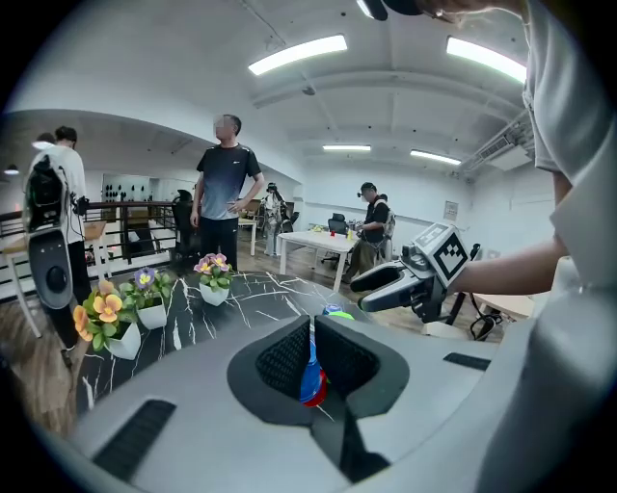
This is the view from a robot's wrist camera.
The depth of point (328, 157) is 15 ft.
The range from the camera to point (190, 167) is 9 ft.
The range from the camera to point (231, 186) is 4 ft.
